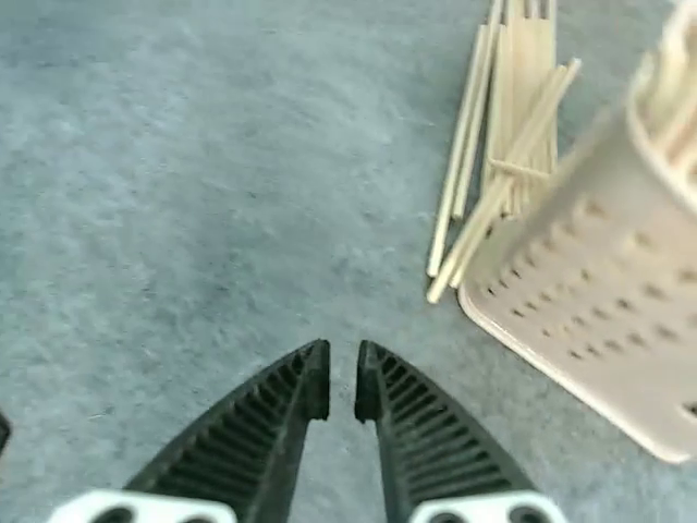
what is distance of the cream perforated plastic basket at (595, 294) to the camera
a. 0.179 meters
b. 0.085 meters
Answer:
a.
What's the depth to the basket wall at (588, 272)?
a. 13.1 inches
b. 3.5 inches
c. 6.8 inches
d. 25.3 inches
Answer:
c.
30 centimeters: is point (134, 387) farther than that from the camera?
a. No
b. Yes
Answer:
a.
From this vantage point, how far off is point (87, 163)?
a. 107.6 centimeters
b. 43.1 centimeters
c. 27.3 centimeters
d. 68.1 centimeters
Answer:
c.
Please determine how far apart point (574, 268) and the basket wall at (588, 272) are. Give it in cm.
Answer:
0.5 centimeters
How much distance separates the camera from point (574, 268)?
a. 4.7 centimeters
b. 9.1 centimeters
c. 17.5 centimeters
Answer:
c.
